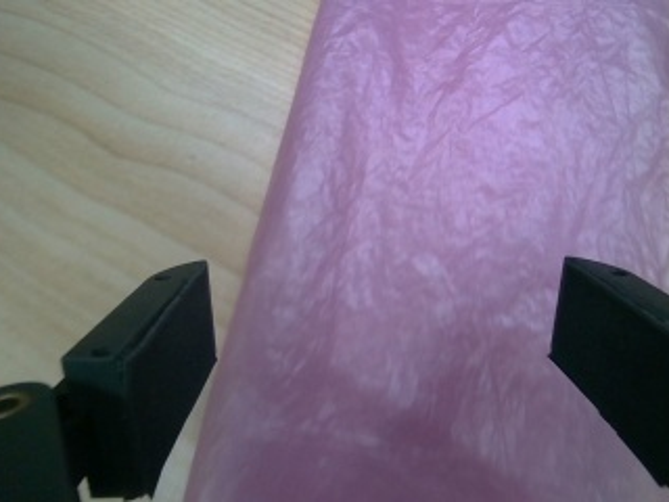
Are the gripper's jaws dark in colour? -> Yes, both of the gripper's jaws are dark, close to black.
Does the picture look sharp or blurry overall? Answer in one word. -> Blurry
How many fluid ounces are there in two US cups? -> 16 fluid ounces
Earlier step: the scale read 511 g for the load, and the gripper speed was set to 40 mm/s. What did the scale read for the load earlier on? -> The scale read 511 g for the load.
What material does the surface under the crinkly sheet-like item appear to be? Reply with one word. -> Wood
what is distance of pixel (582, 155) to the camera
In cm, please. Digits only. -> 14.3
